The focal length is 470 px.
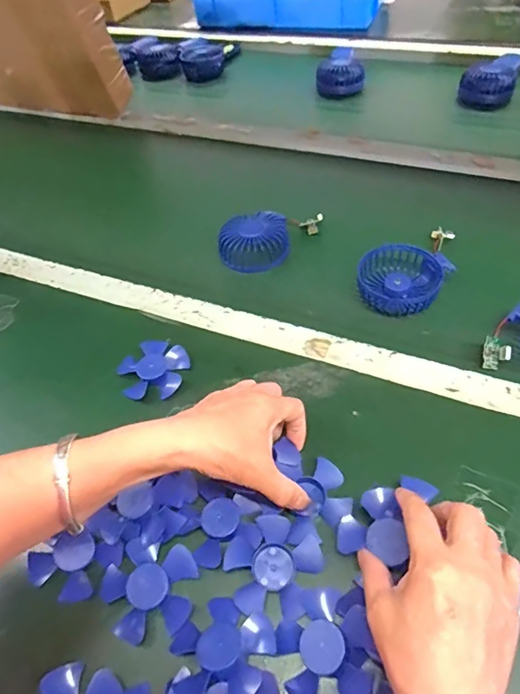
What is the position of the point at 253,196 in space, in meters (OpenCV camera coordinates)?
(-0.010, -0.256, 0.806)

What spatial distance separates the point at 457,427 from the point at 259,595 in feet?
0.710

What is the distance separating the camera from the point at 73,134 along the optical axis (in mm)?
852

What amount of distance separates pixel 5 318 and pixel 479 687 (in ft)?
1.833

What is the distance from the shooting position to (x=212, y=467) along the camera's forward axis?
0.330 m

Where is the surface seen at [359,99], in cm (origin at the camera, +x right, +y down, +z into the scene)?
(17.9, -44.3, 85.2)

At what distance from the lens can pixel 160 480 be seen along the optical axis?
15.30 inches

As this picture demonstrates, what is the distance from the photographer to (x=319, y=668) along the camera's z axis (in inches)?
12.08

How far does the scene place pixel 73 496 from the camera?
31.2 cm

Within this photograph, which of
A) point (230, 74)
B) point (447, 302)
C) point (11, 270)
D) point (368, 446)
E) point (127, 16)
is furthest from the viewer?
point (127, 16)

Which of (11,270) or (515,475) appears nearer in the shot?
(515,475)

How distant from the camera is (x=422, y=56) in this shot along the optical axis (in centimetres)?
89.3

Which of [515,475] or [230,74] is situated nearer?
[515,475]

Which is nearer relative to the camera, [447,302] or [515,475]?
[515,475]

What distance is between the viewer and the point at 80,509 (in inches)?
12.76

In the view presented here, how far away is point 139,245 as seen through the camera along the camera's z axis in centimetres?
92.0

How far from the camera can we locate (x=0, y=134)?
853 millimetres

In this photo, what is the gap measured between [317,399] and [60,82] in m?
0.720

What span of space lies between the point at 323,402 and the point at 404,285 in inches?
6.70

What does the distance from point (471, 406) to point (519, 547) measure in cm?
12.0

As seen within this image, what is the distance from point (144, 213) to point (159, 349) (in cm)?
50.0

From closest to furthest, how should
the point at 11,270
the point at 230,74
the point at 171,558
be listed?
1. the point at 171,558
2. the point at 11,270
3. the point at 230,74

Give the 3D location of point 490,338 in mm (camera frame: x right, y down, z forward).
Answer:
(222, -8, 455)
